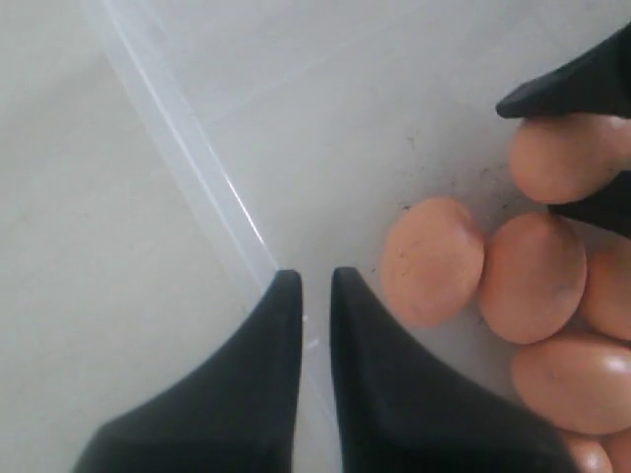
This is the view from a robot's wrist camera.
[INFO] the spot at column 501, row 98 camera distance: 248 mm.
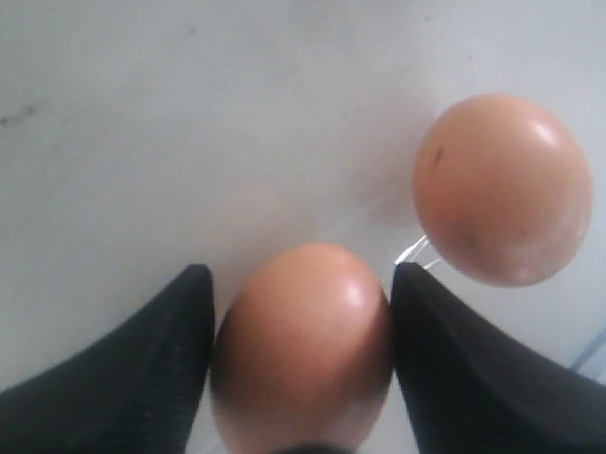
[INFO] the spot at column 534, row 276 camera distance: 123 mm.
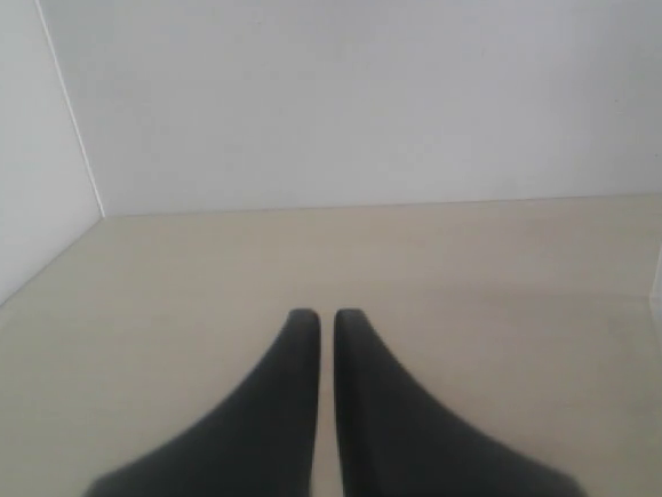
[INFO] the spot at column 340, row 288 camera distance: 516 mm.
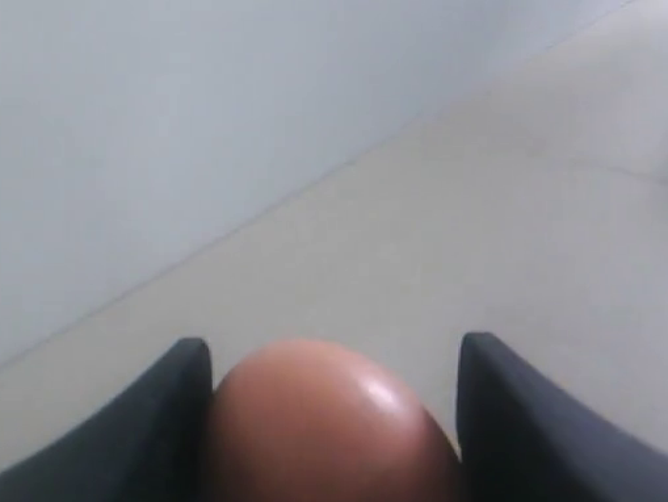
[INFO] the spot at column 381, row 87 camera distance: 639 mm.
